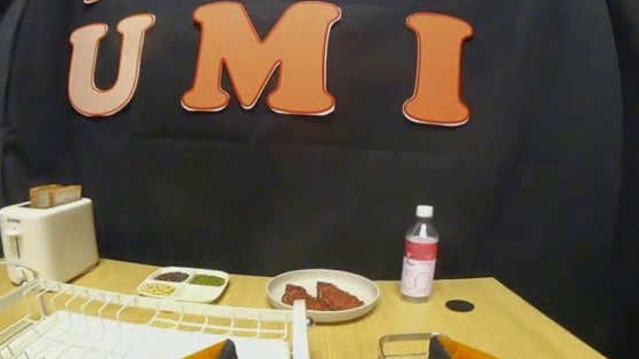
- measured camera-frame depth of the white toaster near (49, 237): 20.7 inches.
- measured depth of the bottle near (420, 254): 23.5 inches.
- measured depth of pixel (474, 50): 29.7 inches.
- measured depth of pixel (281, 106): 31.0 inches.
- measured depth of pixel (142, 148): 32.1 inches.
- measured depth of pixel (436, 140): 30.2 inches.
